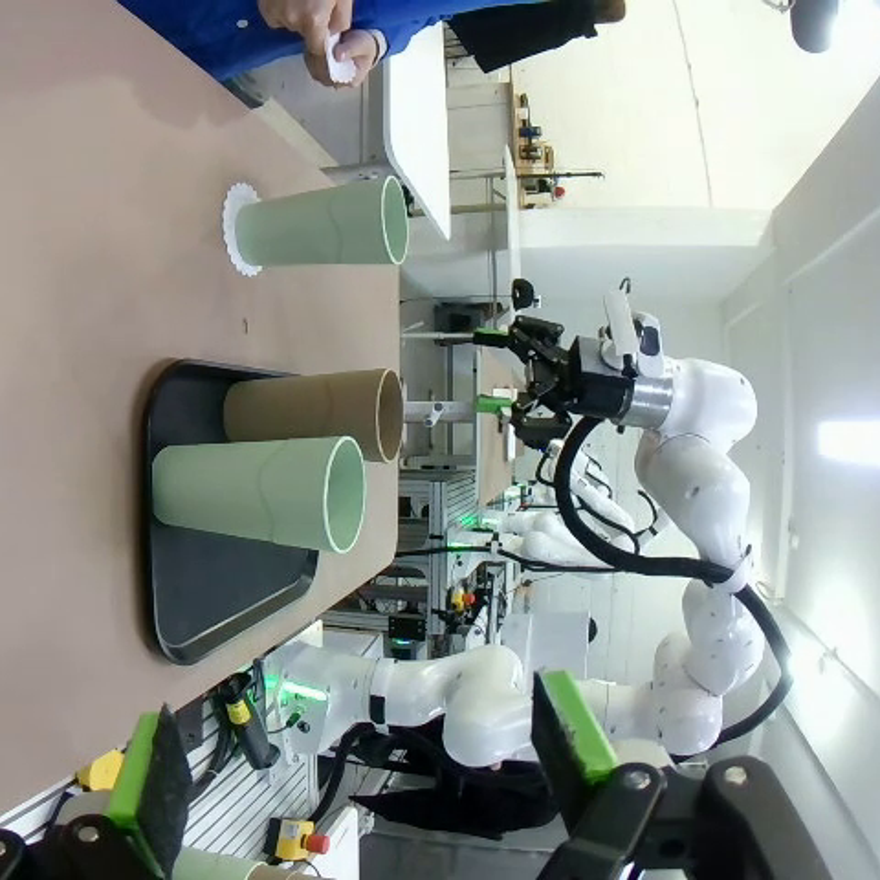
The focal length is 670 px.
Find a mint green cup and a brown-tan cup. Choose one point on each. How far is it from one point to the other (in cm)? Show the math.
Mint green cup: pixel (294, 494), depth ≈ 43.5 cm
Brown-tan cup: pixel (334, 404), depth ≈ 56.6 cm
Difference in the image plane ≈ 7.1 cm
Depth difference = 56.6 - 43.5 = 13.1 cm
Distance = sqrt(difference in the image plane^2 + depth difference^2) = sqrt(7.1^2 + 13.1^2) = 14.9 cm
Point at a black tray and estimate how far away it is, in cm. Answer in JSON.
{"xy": [213, 585], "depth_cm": 60.7}
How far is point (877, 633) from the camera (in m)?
2.367
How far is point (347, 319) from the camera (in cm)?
88.4
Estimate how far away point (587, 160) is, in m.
3.830
